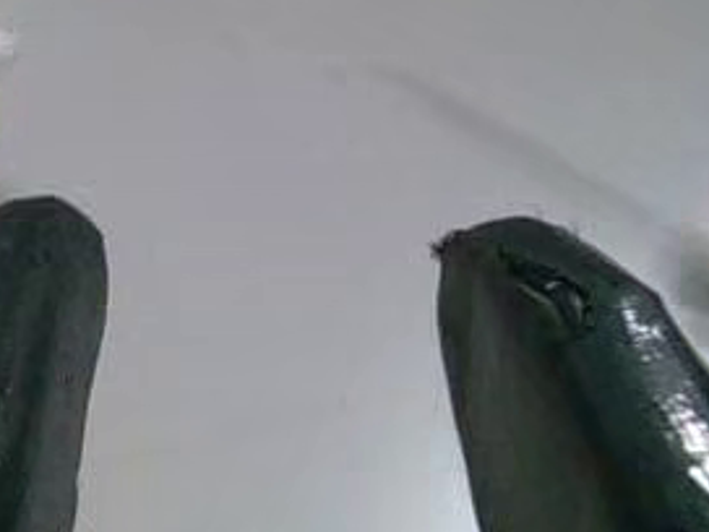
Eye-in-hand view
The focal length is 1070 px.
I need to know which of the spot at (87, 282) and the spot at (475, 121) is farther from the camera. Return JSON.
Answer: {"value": "spot at (475, 121)"}
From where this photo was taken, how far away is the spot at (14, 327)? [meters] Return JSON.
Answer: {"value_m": 0.071}
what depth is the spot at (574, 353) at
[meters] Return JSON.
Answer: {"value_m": 0.076}
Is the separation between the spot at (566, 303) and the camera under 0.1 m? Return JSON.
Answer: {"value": true}
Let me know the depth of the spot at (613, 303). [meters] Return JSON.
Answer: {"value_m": 0.078}
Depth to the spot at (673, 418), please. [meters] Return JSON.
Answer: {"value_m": 0.070}
